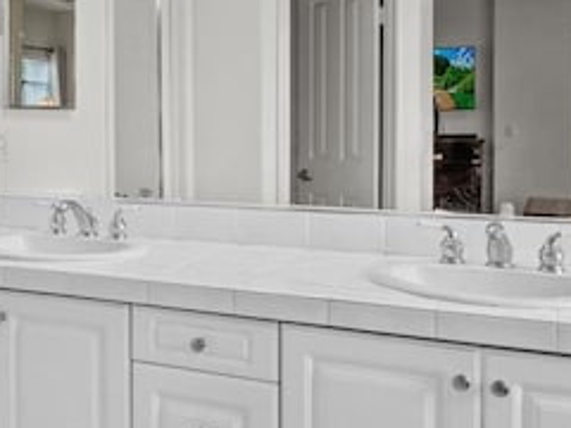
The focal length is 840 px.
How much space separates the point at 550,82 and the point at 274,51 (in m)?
0.71

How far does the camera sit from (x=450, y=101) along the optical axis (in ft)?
7.27

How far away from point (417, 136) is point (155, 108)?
0.78 m

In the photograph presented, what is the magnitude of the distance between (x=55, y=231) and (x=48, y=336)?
603 mm

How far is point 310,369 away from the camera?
5.84 ft

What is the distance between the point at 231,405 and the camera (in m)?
1.84

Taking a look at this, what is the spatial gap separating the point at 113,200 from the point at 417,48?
1023mm

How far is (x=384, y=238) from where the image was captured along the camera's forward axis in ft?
7.56

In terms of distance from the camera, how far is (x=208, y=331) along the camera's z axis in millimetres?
1849

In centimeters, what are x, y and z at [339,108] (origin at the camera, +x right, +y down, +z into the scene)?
(14, -29, 232)

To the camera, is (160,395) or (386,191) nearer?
(160,395)

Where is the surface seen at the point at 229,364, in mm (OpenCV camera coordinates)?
(-127, 321, 1834)

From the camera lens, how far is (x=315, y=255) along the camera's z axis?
2274mm

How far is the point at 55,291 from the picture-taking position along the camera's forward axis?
6.43 ft

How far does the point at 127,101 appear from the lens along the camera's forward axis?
254 cm

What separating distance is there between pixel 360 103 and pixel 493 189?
1.31 ft

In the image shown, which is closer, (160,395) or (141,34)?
(160,395)

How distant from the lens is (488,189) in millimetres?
2242

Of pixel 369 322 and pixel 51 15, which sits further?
pixel 51 15

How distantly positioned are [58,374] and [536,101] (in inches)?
53.2

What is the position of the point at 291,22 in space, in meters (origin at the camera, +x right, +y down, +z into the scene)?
(0.01, -0.54, 2.35)
